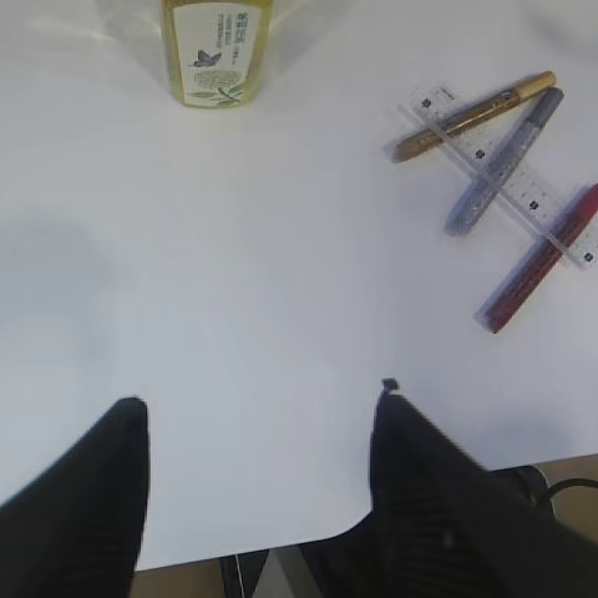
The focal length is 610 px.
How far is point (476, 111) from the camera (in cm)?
42.8
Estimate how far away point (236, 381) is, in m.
0.399
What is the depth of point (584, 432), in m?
0.415
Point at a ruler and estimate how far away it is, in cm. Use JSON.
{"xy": [536, 199], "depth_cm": 43.3}
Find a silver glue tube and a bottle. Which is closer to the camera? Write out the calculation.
Silver glue tube: at (480, 196), depth ≈ 42.3 cm
Bottle: at (214, 40), depth ≈ 32.8 cm
Compare the depths: 32.8 < 42.3
Answer: bottle
